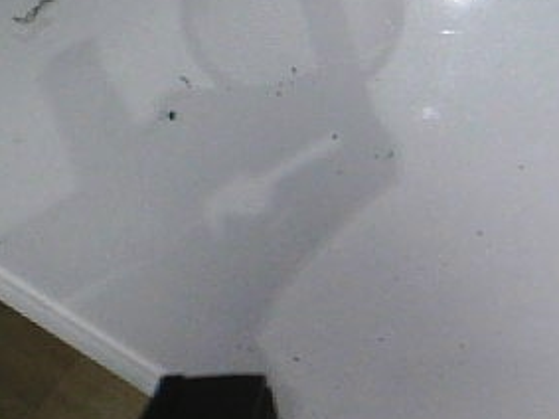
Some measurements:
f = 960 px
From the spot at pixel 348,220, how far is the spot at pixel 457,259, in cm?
4.4
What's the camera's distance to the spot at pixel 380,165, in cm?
36.9
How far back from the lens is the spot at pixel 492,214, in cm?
35.6
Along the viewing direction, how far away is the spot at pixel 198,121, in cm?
38.5
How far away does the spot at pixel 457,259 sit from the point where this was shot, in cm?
35.2
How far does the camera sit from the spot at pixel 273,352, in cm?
34.9
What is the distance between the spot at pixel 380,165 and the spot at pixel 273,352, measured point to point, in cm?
8.1
